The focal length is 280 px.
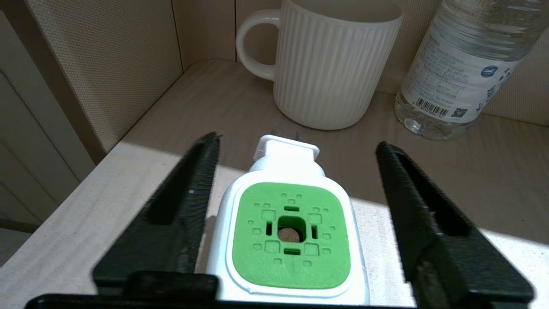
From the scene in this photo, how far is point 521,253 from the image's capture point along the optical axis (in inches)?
7.55

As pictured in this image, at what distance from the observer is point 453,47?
8.06 inches

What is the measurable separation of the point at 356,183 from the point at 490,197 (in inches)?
4.52

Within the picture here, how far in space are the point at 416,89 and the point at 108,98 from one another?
250 mm

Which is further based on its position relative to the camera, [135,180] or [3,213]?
[3,213]

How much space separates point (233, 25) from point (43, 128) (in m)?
0.422

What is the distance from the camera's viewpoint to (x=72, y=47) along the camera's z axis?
0.160 meters

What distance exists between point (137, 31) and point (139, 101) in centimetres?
5.4

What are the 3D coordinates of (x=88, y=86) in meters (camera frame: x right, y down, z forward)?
(-0.122, -0.043, 0.178)

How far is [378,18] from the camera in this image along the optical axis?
235 mm

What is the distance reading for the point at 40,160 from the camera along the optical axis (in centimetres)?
54.7

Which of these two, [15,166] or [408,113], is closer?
[408,113]

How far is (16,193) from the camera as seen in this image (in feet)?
2.148

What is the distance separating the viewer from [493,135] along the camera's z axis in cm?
27.7

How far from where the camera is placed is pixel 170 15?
252 mm

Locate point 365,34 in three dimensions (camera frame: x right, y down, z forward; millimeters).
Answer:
(61, -82, 189)

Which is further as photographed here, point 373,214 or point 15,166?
point 15,166

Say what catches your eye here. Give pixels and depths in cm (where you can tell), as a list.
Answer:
- mug (334, 64)
- bottle (463, 64): 20.7 cm
